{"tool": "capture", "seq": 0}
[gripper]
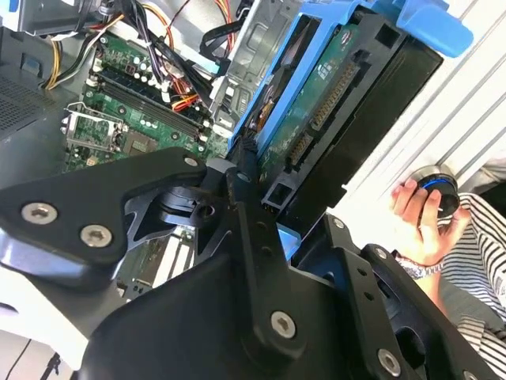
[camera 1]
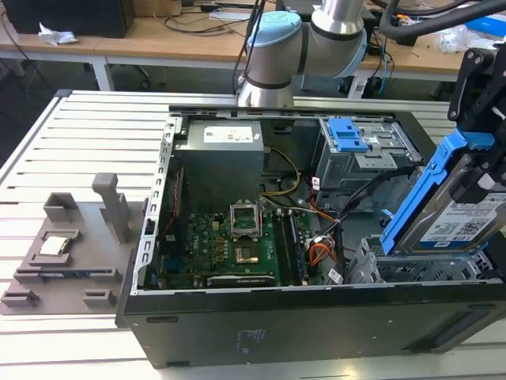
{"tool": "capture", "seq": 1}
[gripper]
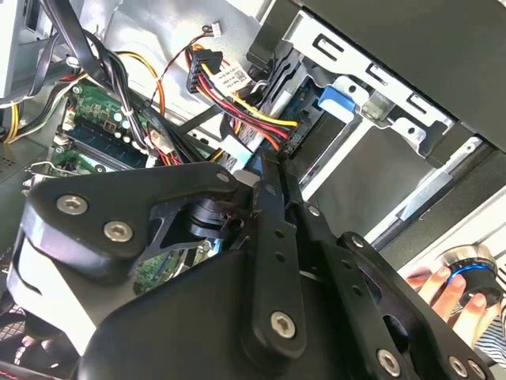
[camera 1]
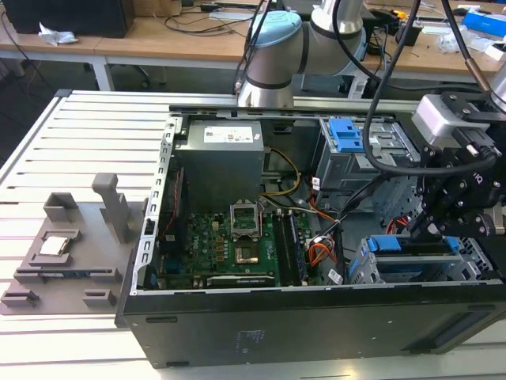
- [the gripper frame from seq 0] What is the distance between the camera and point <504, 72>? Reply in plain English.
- Estimated at 15.3 inches.
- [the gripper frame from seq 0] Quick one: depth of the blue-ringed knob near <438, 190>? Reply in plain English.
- It's roughly 16.7 inches from the lens.
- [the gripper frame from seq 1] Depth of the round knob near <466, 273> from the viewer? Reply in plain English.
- Maybe 14.5 inches.
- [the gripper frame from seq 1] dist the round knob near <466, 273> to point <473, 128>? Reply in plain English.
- It comes to 12.4 inches.
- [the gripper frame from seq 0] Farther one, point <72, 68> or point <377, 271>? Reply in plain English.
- The more distant is point <72, 68>.
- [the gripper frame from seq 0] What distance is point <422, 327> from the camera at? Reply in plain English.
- 3.6 inches from the camera.
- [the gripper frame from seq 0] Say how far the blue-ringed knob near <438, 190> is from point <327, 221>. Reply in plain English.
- About 14.9 inches apart.
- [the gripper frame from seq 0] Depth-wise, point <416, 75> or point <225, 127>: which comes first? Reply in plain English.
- Point <416, 75> is closer to the camera.
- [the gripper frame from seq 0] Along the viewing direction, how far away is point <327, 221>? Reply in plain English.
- It's roughly 4.7 inches from the lens.
